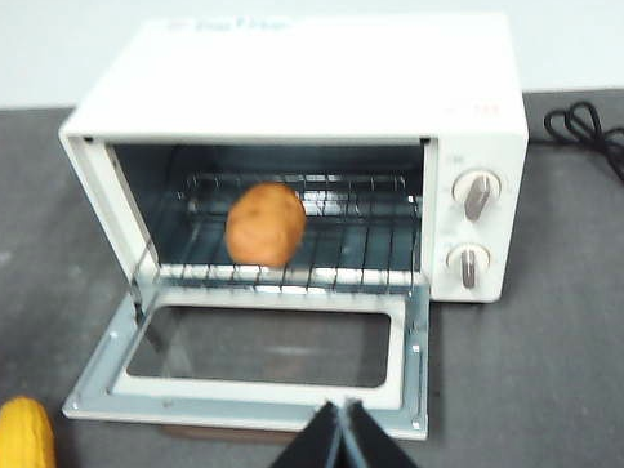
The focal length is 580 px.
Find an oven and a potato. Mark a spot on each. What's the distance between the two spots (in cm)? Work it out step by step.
Oven: at (337, 72), depth: about 49.2 cm
Potato: at (266, 223), depth: about 48.9 cm
Offset in the image plane: about 14.1 cm
Depth offset = 49.2 - 48.9 = 0.3 cm
Total distance = sqrt(offset in the image plane^2 + depth offset^2) = sqrt(14.1^2 + 0.3^2) = 14.1 cm
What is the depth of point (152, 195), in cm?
55.8
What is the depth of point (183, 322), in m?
0.582
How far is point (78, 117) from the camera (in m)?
0.461
